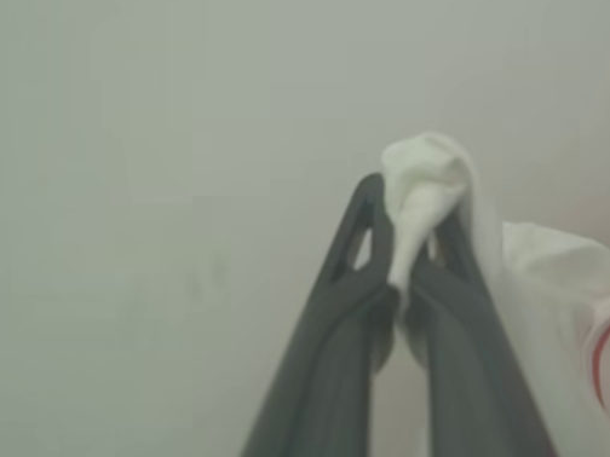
Q1. How far does the surface at (435, 1) lie from the point of view of this shot? Tell me briefly.
A1. 27.4 cm.

Q2. So how far away from us is the surface at (52, 110) in this picture? Tell me briefly.
A2. The depth is 28.5 cm.

Q3. At what distance from the camera does the surface at (5, 318) appear? Tell me briefly.
A3. Approximately 31.7 cm.

Q4. What's the camera's distance to the surface at (90, 166)? Tell me briefly.
A4. Close to 29.4 cm.

Q5. The surface at (249, 18) is how far from the camera? Tell me briefly.
A5. I'd say 27.5 cm.

Q6. Find the real distance, not the image one, between the surface at (257, 44) and the surface at (90, 166). Tell me briefly.
A6. About 9.5 cm apart.

Q7. Find the distance between the surface at (257, 44) and the camera. Tell me briefly.
A7. The surface at (257, 44) sits about 27.9 cm away.

Q8. please estimate depth for the surface at (15, 304)
Tell me briefly.
A8. It's 31.4 cm away.

